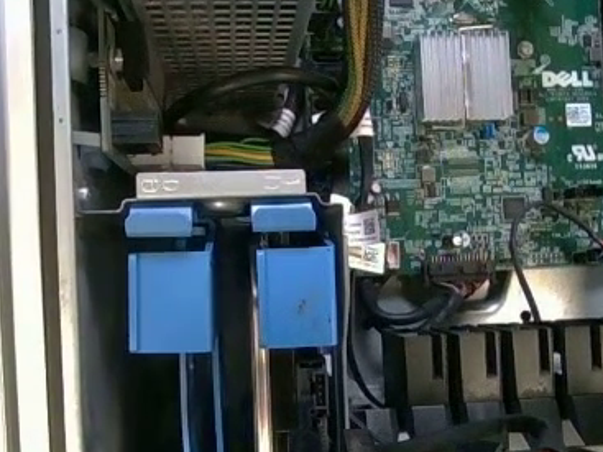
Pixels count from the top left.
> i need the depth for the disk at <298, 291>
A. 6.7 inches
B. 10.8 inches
A
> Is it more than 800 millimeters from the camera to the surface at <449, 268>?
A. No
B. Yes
A
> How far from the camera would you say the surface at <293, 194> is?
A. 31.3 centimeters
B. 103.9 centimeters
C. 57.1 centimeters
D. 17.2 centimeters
D
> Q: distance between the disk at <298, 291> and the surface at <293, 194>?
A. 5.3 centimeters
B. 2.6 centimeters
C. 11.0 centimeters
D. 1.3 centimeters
B
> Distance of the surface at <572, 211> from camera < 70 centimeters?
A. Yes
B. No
A
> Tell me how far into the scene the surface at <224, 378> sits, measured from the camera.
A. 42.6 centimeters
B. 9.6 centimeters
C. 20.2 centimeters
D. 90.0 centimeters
C
